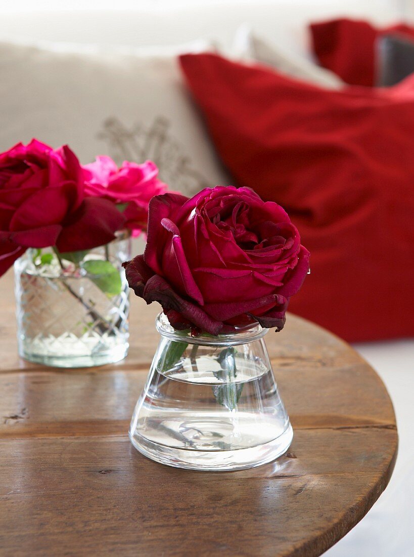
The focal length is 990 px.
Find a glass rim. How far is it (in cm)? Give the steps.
Position in the image: (207, 338)
Endpoints: (157, 330), (266, 333)
Size in the image = √((266 - 157)² + (333 - 330)²) = 109 px
True size ≈ 6.4 cm
Distance from the camera = focal length × true size / size in the image = 990 × 6.4 / 109 = 58.1 cm
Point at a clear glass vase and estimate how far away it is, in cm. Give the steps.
Position in the image: (211, 402)
Endpoints: (144, 388), (288, 419)
Size in the image = √((288 - 144)² + (419 - 388)²) = 147 px
True size ≈ 8.8 cm
Distance from the camera = focal length × true size / size in the image = 990 × 8.8 / 147 = 59.3 cm
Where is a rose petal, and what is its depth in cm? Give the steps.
Position in the image: (239, 307)
Endpoints: (207, 312), (284, 299)
Size in the image = √((284 - 207)² + (312 - 299)²) = 78 px
True size ≈ 4.3 cm
Distance from the camera = focal length × true size / size in the image = 990 × 4.3 / 78 = 54.6 cm
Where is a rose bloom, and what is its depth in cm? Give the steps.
Position in the image: (219, 261)
Endpoints: (124, 265), (307, 265)
Size in the image = 307 - 124 = 183 px
True size ≈ 10.2 cm
Distance from the camera = focal length × true size / size in the image = 990 × 10.2 / 183 = 55.2 cm
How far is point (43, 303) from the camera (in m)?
0.72
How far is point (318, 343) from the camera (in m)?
0.81
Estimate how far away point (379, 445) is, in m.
0.63
